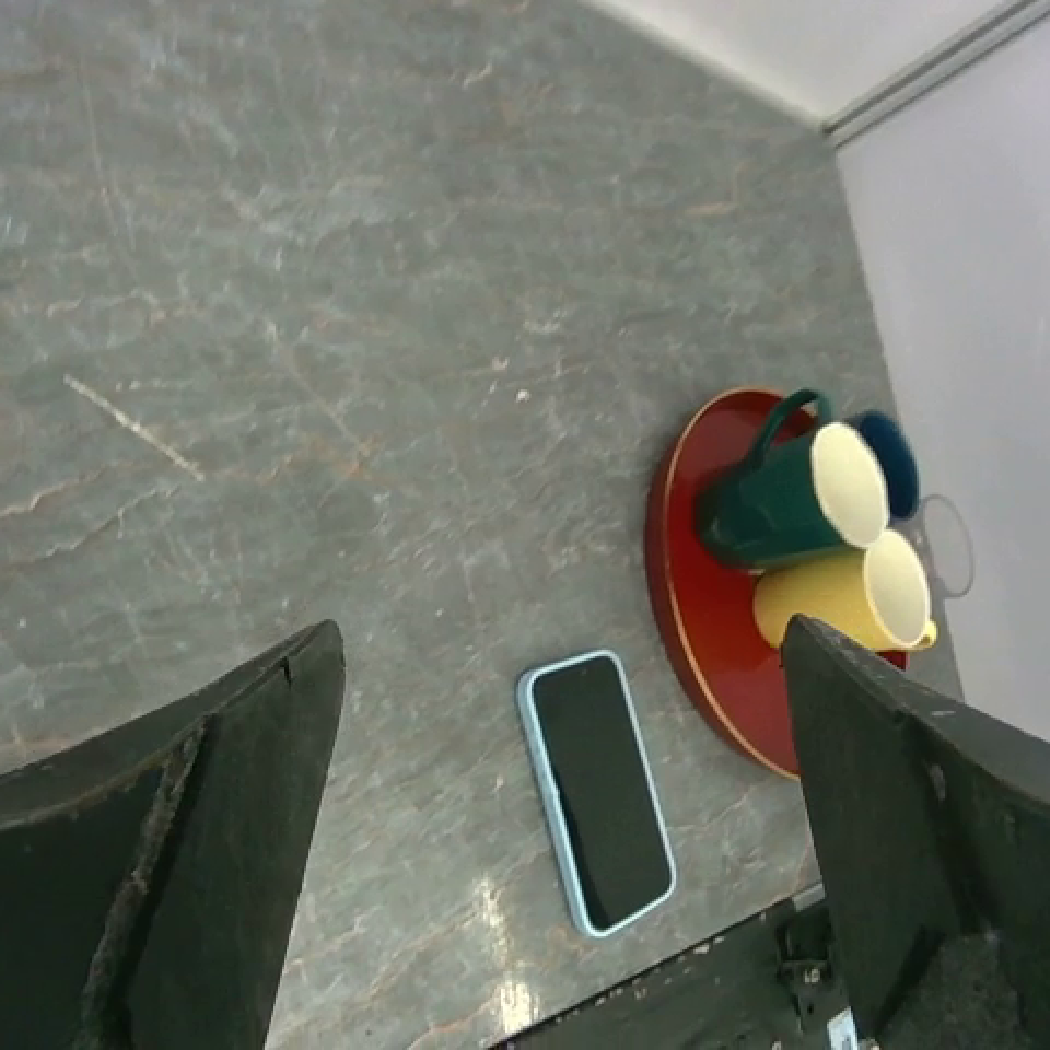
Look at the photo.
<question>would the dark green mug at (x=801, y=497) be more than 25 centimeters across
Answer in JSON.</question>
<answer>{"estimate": false}</answer>
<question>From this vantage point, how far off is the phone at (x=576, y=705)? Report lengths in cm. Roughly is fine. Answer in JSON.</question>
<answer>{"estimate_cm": 50}</answer>
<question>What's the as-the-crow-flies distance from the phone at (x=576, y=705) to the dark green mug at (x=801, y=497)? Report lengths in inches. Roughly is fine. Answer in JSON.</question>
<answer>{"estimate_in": 7}</answer>
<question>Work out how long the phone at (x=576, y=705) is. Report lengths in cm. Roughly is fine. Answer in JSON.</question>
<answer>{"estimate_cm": 15}</answer>
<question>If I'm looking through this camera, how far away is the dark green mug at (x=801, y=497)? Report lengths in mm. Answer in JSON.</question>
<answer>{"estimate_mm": 530}</answer>
